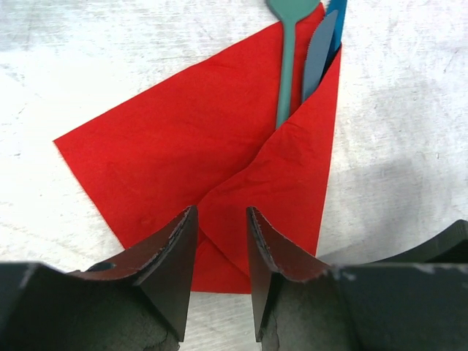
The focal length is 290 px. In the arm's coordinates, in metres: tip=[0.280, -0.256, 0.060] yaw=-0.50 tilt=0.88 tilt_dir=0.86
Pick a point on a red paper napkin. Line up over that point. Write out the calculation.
Red paper napkin: pixel (194, 140)
Spot straight below the gripper: (209, 201)
Gap right in the image: about -0.011 m
Gap up in the image: about 0.041 m
Image right, in the arm's axes = (cos(yaw), sin(yaw)) = (cos(-0.50), sin(-0.50)) = (0.878, -0.479)
Image up, in the arm's axes = (-sin(yaw), cos(yaw)) = (0.479, 0.878)
Move = gap right * image right + gap up * image up = -0.011 * (0.878, -0.479) + 0.041 * (0.479, 0.878) = (0.010, 0.041) m
Goal = tip + move = (0.280, -0.256) + (0.010, 0.041) = (0.290, -0.215) m
Distance to move = sqrt(0.010^2 + 0.041^2) = 0.042 m
Lined up before moving (within 0.02 m)? 0.042 >= 0.02, so no
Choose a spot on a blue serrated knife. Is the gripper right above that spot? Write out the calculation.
Blue serrated knife: pixel (320, 42)
Spot straight below the gripper: (209, 201)
Gap right in the image: about 0.071 m
Gap up in the image: about 0.108 m
Image right, in the arm's axes = (cos(yaw), sin(yaw)) = (cos(-0.50), sin(-0.50)) = (0.878, -0.479)
Image up, in the arm's axes = (-sin(yaw), cos(yaw)) = (0.479, 0.878)
Move = gap right * image right + gap up * image up = 0.071 * (0.878, -0.479) + 0.108 * (0.479, 0.878) = (0.114, 0.061) m
Goal = tip + move = (0.280, -0.256) + (0.114, 0.061) = (0.394, -0.195) m
Distance to move = sqrt(0.114^2 + 0.061^2) = 0.129 m
Lined up (within 0.02 m)? 0.129 >= 0.02, so no
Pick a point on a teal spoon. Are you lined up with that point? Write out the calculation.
Teal spoon: pixel (289, 11)
Spot straight below the gripper: (209, 201)
Gap right in the image: about 0.052 m
Gap up in the image: about 0.129 m
Image right, in the arm's axes = (cos(yaw), sin(yaw)) = (cos(-0.50), sin(-0.50)) = (0.878, -0.479)
Image up, in the arm's axes = (-sin(yaw), cos(yaw)) = (0.479, 0.878)
Move = gap right * image right + gap up * image up = 0.052 * (0.878, -0.479) + 0.129 * (0.479, 0.878) = (0.107, 0.088) m
Goal = tip + move = (0.280, -0.256) + (0.107, 0.088) = (0.387, -0.168) m
Distance to move = sqrt(0.107^2 + 0.088^2) = 0.139 m
Lined up (within 0.02 m)? 0.139 >= 0.02, so no
